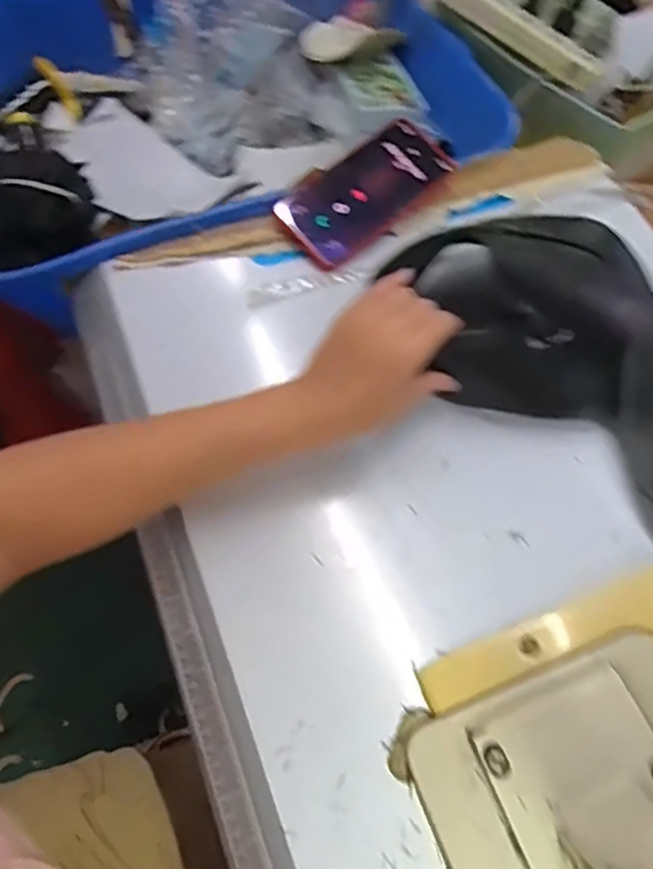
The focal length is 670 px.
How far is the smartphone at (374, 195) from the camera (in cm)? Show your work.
Opposite edges: (299, 244), (429, 137)
Real span across the view ≈ 15.4 cm
Apparent span = √((429 − 299)² + (244 − 137)²) = 168 px
Distance from the camera = focal length × real span / apparent span = 670 × 15.4 / 168 = 61.4 cm
